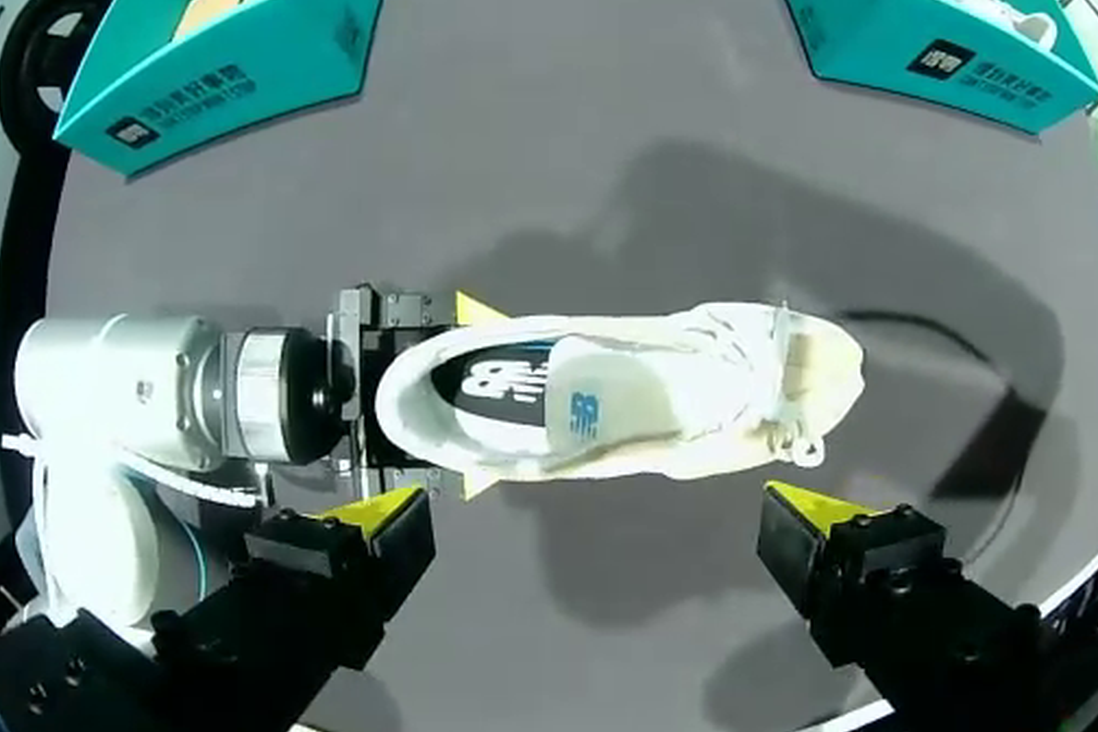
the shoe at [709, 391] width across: 7.8 cm
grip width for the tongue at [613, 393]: 4.5 cm
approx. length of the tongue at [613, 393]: 9.7 cm
